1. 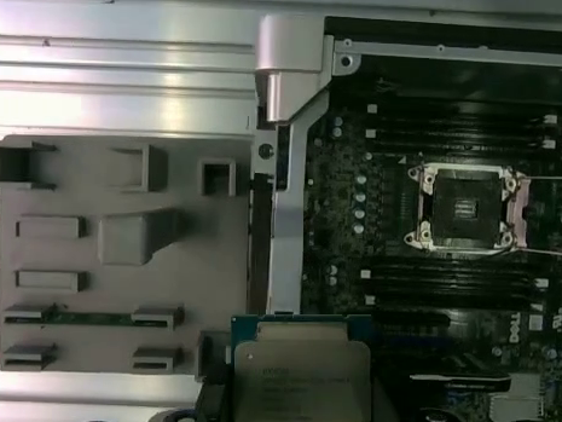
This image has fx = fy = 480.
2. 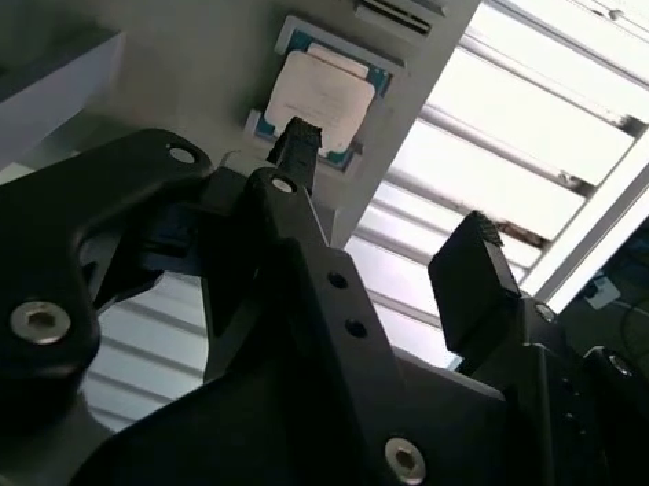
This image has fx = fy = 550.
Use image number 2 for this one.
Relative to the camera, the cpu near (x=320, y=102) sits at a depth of ten inches.
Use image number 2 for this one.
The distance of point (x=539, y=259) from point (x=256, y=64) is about eight inches.
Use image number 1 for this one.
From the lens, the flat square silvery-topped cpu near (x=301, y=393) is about six inches away.
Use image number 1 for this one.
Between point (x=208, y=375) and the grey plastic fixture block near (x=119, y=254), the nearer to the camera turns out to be point (x=208, y=375).
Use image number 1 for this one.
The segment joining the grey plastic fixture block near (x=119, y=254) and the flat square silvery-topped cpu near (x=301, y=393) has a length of seven inches.
